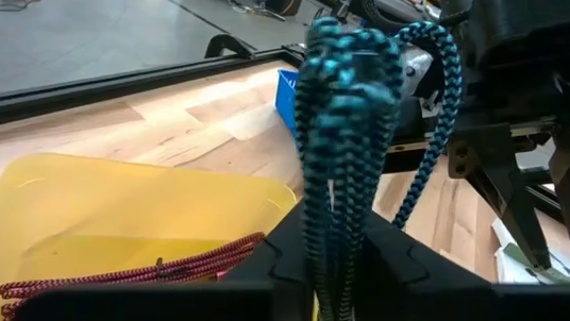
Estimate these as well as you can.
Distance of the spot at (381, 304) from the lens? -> The image puts the spot at (381, 304) at a depth of 72 mm.
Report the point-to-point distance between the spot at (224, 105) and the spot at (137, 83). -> Measured point to point, the spot at (224, 105) and the spot at (137, 83) are 113 mm apart.
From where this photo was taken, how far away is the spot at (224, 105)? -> From the viewpoint of this photo, the spot at (224, 105) is 483 mm away.
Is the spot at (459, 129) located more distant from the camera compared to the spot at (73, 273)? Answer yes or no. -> no
